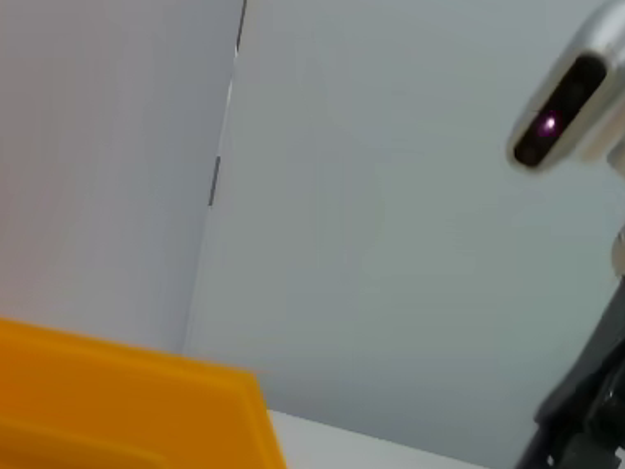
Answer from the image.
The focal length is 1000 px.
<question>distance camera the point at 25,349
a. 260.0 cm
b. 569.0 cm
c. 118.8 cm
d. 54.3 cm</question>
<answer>d</answer>
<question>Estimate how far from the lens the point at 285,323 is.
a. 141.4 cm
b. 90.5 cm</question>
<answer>b</answer>
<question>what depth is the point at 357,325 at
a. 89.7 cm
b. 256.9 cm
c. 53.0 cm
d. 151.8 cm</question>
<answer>a</answer>
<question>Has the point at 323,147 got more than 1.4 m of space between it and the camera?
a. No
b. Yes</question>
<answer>a</answer>
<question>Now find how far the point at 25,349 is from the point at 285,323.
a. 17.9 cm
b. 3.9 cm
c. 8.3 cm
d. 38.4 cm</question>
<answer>d</answer>
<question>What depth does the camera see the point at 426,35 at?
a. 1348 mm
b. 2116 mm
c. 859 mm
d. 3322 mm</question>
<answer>c</answer>
